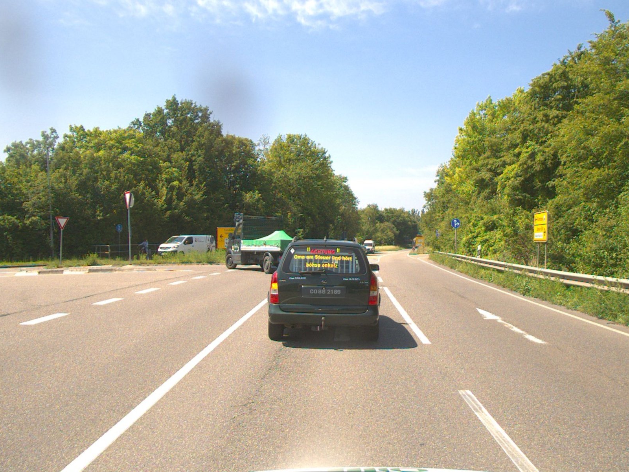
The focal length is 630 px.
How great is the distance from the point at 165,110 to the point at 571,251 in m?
53.3

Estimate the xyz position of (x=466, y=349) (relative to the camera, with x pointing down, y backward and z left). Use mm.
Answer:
(1498, -8719, -2103)

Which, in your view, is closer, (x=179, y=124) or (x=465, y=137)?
(x=465, y=137)

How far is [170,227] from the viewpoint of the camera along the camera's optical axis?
2268 inches

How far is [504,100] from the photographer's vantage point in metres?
50.4

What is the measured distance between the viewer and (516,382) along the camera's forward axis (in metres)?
6.72

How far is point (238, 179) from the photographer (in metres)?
78.1

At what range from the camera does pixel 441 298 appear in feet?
53.3

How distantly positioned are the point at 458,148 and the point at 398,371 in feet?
141

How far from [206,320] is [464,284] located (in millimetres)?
12138

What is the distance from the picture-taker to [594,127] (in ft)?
69.5

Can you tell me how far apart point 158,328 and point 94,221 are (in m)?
43.0

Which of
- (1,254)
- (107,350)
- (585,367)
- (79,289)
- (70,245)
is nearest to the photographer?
(585,367)

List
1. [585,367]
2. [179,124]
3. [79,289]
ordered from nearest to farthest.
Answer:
[585,367] → [79,289] → [179,124]

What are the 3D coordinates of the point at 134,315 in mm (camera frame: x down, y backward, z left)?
(1409, -11945, 3339)

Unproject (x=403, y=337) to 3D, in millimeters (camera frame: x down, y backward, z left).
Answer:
(1482, -9692, -1374)

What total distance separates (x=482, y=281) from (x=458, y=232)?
23393 millimetres

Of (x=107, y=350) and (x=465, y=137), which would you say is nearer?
(x=107, y=350)

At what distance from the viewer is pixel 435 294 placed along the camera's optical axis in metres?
17.4

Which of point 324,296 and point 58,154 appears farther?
point 58,154

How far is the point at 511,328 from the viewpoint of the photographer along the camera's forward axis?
35.5 feet

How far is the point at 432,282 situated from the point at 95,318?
13.5 m

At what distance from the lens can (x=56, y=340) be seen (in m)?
8.99
